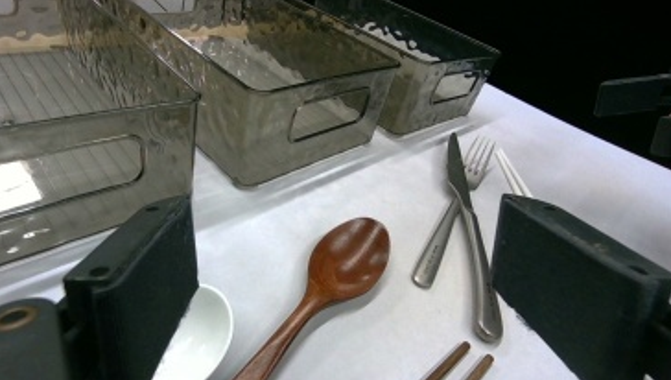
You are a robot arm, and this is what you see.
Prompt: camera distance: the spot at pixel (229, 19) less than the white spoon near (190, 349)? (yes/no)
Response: No

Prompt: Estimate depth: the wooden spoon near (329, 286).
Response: 8.5 inches

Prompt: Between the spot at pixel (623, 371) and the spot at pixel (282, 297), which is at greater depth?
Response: The spot at pixel (282, 297)

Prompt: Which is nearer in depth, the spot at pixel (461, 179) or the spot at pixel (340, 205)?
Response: The spot at pixel (340, 205)

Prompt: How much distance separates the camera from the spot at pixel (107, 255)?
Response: 2.6 inches

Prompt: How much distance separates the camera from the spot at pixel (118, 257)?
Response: 2.6 inches

